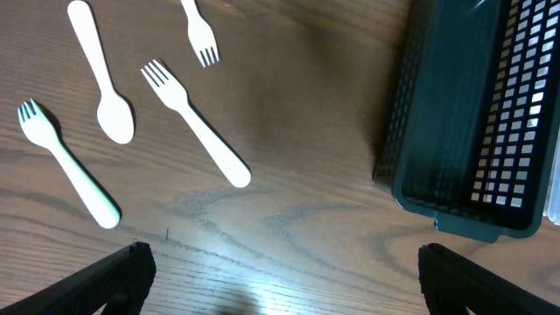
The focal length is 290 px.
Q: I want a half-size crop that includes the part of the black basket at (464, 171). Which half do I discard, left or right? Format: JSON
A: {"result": "left"}
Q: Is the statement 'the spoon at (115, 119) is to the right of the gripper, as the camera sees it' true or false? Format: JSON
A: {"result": "false"}
